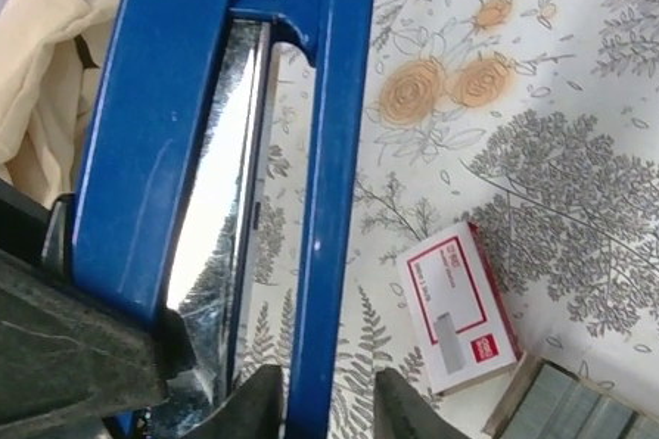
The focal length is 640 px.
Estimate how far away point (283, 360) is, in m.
0.339
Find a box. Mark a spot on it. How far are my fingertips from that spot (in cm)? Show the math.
Where the fingertips would meet: pixel (328, 383), depth ≈ 14.9 cm
Box: pixel (466, 341), depth ≈ 26.6 cm
Ahead = object depth - fingertip depth = 26.6 - 14.9 = 11.7 cm
Right of the fingertips ≈ 5.7 cm
Down from the fingertips ≈ -0.3 cm
Distance = sqrt(ahead^2 + right^2 + down^2) = sqrt(11.7^2 + 5.7^2 + (-0.3)^2) = 13.0 cm
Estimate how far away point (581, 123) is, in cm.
27.5
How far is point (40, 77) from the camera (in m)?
0.418
